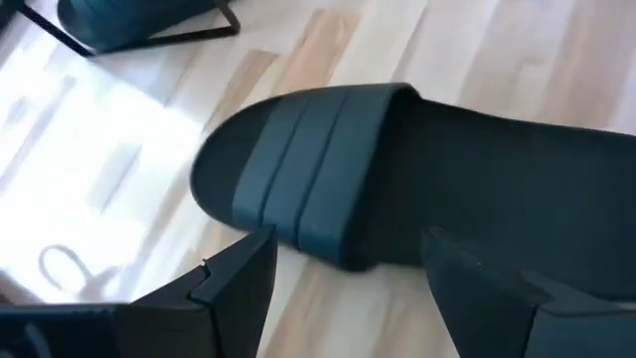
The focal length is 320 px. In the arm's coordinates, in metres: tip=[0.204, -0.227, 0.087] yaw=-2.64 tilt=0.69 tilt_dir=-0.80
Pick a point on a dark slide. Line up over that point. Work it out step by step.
Dark slide: at (354, 164)
Spot straight below the gripper: (368, 256)
Offset right in the picture ~ -0.001 m
Offset up in the picture ~ 0.039 m
Picture right, in the arm's axes = (cos(yaw), sin(yaw)) = (cos(-2.64), sin(-2.64)) = (-0.877, -0.481)
Picture up, in the arm's axes = (-sin(yaw), cos(yaw)) = (0.481, -0.877)
Move = offset right * picture right + offset up * picture up = -0.001 * (-0.877, -0.481) + 0.039 * (0.481, -0.877) = (0.020, -0.034) m
Target = tip + move = (0.204, -0.227) + (0.020, -0.034) = (0.224, -0.261) m
Distance to move = sqrt(0.020**2 + (-0.034)**2) = 0.039 m
Lined up before moving (within 0.02 m)? 0.039 >= 0.02, so no
